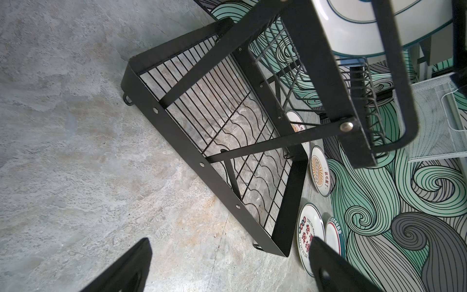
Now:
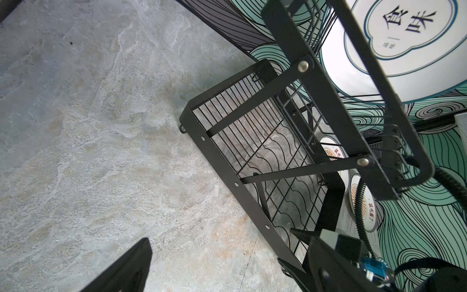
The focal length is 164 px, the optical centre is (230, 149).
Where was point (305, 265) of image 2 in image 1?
[274, 236]
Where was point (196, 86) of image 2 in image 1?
[143, 44]
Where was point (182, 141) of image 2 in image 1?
[128, 115]
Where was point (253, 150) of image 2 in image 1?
[220, 125]
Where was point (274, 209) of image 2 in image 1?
[243, 186]
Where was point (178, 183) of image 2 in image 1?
[127, 169]
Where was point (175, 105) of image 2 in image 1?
[115, 68]
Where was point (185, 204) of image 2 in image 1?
[139, 193]
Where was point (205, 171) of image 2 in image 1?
[164, 152]
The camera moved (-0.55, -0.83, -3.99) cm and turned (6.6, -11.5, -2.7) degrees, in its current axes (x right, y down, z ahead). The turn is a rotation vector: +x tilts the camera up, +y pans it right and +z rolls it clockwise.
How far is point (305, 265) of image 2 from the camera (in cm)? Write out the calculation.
Same point in image 1: (274, 236)
Lens distortion: small, but non-square pixels can throw off triangulation
Depth by eye ≈ 36.9 cm
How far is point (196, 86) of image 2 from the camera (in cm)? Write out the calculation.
Same point in image 1: (143, 44)
Lens distortion: small, but non-square pixels can throw off triangulation
Depth by eye ≈ 36.3 cm
